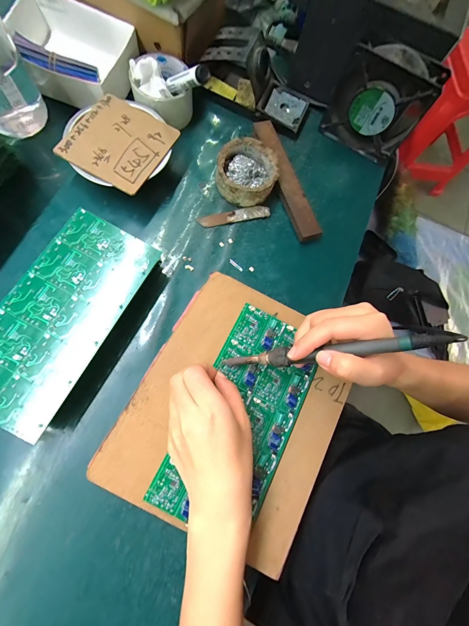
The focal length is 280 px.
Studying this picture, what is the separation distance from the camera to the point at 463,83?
1240mm

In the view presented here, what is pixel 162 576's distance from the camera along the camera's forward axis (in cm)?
27.4

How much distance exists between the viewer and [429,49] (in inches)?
13.55

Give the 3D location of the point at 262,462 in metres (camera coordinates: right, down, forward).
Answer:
(0.029, 0.154, 0.283)

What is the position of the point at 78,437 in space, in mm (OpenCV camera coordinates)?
(-165, 132, 293)

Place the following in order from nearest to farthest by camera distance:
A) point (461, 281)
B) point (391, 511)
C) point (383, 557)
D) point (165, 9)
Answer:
1. point (383, 557)
2. point (391, 511)
3. point (165, 9)
4. point (461, 281)

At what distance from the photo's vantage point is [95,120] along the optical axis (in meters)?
0.351

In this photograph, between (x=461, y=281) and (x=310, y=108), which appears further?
(x=461, y=281)

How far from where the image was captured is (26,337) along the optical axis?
27.4 centimetres

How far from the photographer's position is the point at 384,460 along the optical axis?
1.056 ft

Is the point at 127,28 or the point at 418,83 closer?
the point at 418,83

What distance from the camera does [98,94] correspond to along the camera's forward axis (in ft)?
1.195

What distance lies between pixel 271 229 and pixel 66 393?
0.320m

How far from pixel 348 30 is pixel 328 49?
0.041 metres

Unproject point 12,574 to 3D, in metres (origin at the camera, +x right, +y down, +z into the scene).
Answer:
(-0.210, 0.248, 0.261)

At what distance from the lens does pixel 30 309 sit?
0.281 meters

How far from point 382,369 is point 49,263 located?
13.56 inches

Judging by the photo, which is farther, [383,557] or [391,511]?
[391,511]

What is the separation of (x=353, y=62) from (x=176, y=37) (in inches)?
9.53

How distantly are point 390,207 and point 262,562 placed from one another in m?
0.917

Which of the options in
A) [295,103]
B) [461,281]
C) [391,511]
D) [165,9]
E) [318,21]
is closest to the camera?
[391,511]

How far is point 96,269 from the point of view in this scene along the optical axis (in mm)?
302

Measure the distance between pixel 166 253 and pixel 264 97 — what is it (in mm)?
296
